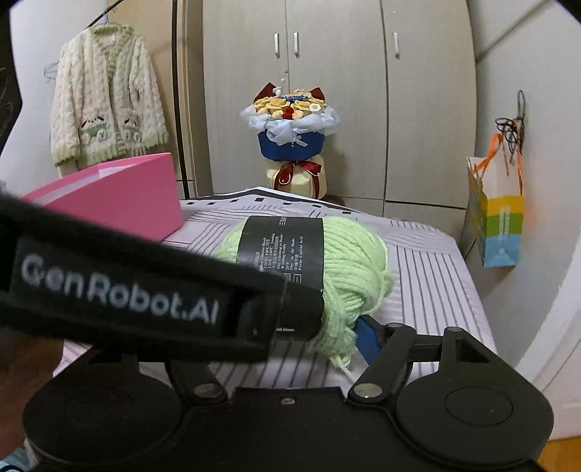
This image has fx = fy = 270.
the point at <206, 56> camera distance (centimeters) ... 84
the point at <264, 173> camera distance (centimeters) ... 103
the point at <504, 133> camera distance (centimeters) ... 46
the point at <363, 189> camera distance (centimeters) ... 96
